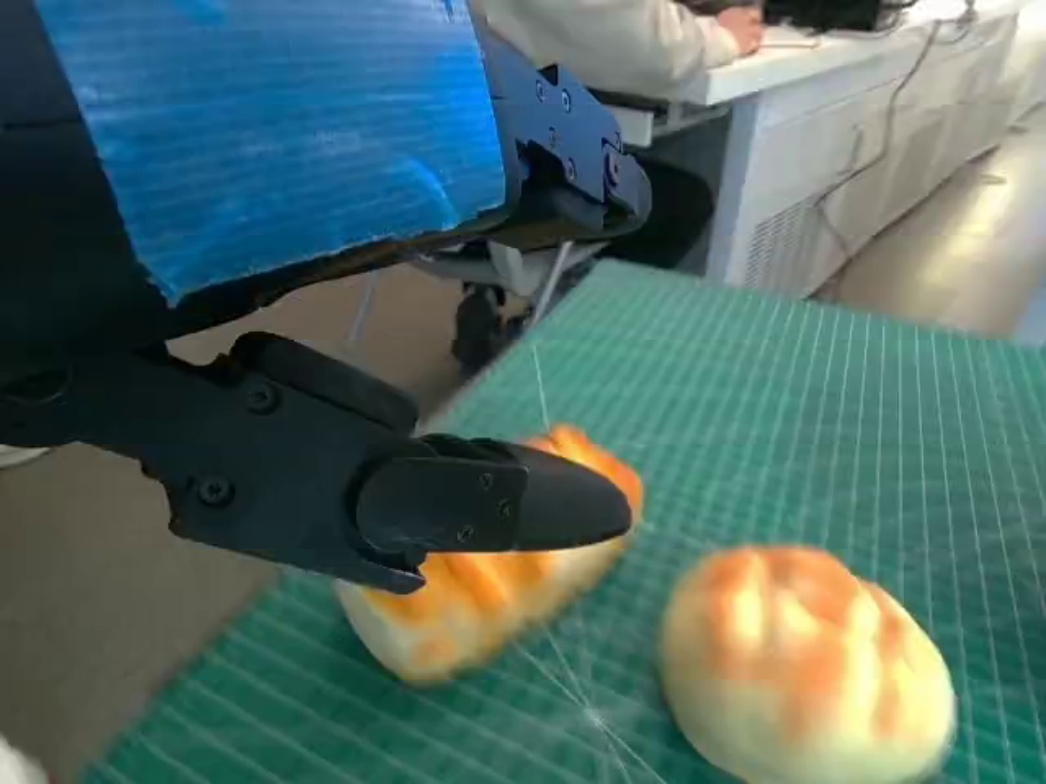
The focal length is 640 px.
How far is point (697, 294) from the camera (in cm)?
41.1
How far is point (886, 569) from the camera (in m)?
0.24
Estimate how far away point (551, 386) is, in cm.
33.2
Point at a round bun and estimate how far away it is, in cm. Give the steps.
Position in the image: (801, 678)
Opposite edges: (662, 664), (945, 664)
Span in the image = 945 - 662 = 283 px
Real span: about 7.3 cm
Depth = focal length * real span / span in the image = 640 * 7.3 / 283 = 16.5 cm
